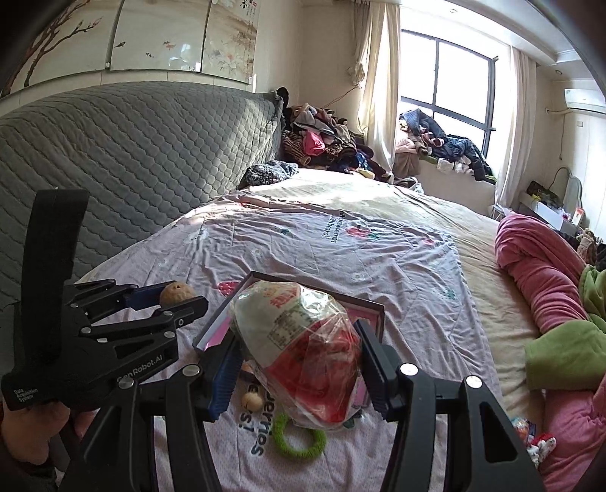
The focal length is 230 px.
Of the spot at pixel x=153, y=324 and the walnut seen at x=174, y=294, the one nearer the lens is the spot at pixel x=153, y=324.
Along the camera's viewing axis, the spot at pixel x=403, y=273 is 0.578 metres out.
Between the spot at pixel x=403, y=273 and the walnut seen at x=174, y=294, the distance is 0.554 metres.
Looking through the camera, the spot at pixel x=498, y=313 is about 0.477 metres away.
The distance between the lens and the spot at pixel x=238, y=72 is 1.183 metres.
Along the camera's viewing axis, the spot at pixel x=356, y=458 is 0.231 metres out.
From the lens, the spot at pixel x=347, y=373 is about 0.080 metres away.
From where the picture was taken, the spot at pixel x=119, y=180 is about 0.557 metres away.
